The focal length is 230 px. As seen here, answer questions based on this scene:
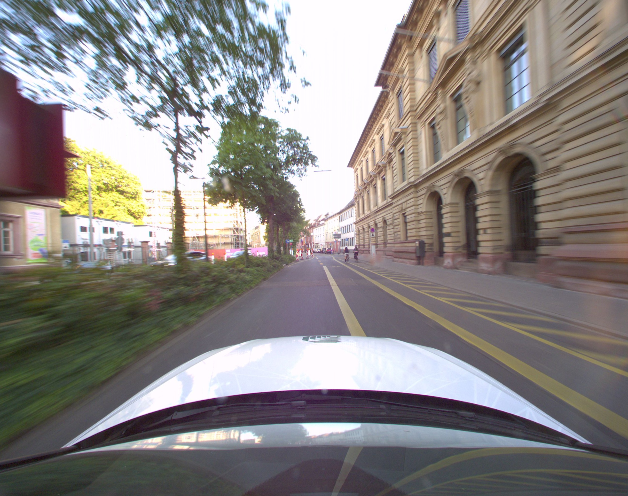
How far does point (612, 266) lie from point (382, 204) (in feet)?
70.1

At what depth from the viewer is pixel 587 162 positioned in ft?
20.5

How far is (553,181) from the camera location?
7.35 meters

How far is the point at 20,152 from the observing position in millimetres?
2689

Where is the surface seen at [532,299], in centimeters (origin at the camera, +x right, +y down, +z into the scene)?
(558, 136, 611)

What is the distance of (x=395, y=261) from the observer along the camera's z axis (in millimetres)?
20090

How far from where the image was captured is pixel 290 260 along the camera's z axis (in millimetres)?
25459

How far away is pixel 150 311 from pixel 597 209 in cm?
1054

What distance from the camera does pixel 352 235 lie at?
57.3 m

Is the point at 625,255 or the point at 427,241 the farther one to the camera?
the point at 427,241

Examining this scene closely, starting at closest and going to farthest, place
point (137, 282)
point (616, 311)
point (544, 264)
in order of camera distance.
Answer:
1. point (137, 282)
2. point (616, 311)
3. point (544, 264)

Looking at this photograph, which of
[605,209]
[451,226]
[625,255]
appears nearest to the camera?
[625,255]

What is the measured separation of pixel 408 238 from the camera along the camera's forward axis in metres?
17.9

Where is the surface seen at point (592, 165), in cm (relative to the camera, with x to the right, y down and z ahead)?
(711, -208, 610)

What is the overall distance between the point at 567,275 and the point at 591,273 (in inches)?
27.0

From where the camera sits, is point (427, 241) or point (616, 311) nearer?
point (616, 311)

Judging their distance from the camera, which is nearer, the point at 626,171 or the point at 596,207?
the point at 626,171

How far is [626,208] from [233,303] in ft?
32.9

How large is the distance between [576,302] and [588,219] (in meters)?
2.41

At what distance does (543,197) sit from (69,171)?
11.6m

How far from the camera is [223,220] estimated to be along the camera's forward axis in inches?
2525

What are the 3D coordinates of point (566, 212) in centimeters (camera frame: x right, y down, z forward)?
(713, -96, 675)

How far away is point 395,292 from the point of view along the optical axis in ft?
25.5
